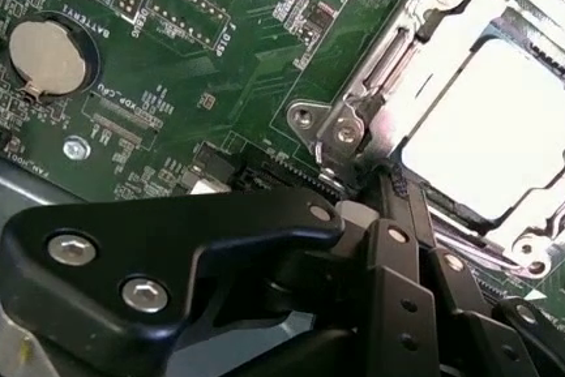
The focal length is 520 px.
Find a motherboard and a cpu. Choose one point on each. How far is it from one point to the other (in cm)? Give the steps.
Motherboard: pixel (200, 41), depth ≈ 14.2 cm
Cpu: pixel (497, 119), depth ≈ 14.4 cm
Offset in the image plane ≈ 8.5 cm
Depth offset = 14.4 - 14.2 = 0.2 cm
Distance = √(offset in the image plane² + depth offset²) = √(8.5² + 0.2²) = 8.5 cm
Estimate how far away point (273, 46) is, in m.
0.14
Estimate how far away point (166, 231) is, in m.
0.09
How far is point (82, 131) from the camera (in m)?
0.15
